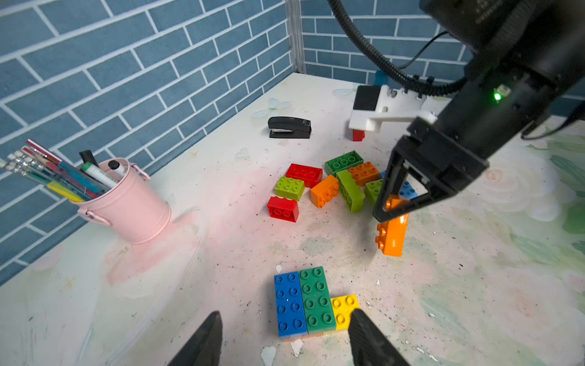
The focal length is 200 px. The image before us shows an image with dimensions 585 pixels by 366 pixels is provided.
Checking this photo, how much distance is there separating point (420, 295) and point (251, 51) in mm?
671

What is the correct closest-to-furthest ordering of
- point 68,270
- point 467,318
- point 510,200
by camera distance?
point 467,318, point 510,200, point 68,270

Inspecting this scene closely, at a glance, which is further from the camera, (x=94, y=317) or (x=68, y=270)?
(x=68, y=270)

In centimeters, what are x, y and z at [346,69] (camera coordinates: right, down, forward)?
(19.5, -37.9, 65.7)

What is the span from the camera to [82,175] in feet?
0.979

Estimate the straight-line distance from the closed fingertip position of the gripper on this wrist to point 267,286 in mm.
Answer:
214

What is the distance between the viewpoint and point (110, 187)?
0.327 metres

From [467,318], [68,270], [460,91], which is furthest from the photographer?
[68,270]

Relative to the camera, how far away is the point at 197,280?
0.319 meters

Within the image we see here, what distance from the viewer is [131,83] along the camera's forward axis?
0.424 meters

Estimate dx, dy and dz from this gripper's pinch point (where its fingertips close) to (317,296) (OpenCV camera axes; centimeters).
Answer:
(3.7, 6.0, 14.5)

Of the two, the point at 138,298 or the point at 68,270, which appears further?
the point at 68,270

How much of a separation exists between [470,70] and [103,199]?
44.2 cm

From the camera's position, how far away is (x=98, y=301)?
32.7 cm

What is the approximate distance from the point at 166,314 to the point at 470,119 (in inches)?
16.10

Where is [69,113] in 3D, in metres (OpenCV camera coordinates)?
(-0.397, -0.143, 0.376)

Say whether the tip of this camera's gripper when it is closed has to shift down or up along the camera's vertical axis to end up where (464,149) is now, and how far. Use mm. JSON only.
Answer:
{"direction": "up", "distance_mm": 84}

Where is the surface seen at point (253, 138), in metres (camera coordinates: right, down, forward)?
(-0.083, -0.133, 0.519)

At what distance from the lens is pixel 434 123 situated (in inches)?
7.17

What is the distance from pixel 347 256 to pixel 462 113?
0.676 feet

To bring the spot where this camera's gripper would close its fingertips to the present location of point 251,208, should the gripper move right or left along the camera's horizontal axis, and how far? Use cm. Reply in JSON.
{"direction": "left", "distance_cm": 6.4}

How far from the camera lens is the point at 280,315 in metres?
0.235

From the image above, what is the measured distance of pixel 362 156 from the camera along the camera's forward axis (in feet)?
1.369

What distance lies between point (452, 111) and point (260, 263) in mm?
283

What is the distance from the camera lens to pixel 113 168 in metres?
0.303

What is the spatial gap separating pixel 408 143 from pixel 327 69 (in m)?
0.625
